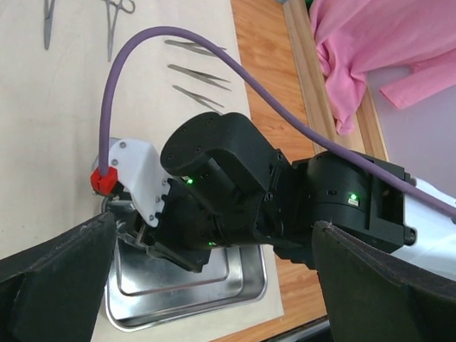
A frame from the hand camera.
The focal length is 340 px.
Measured at the fingertips, my distance to the shiny steel tray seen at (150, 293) is 30.5 centimeters.
